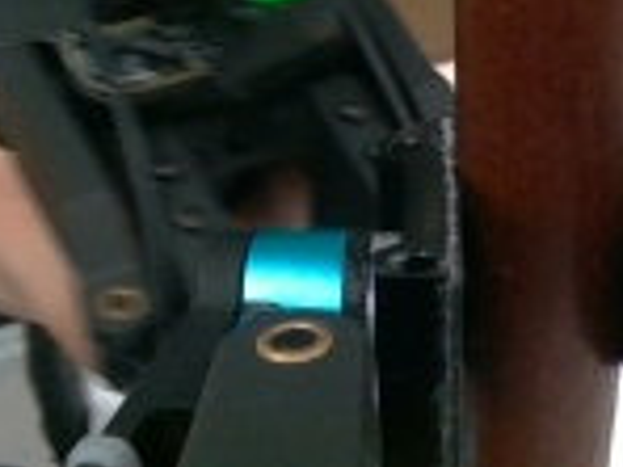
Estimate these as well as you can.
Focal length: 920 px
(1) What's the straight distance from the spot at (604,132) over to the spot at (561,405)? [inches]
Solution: approx. 1.3 in
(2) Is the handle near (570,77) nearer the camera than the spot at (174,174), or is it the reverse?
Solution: the handle near (570,77)
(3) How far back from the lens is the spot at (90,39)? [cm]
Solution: approx. 16.3 cm
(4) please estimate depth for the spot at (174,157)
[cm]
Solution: approx. 16.4 cm
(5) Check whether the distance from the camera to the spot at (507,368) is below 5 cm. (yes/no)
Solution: no
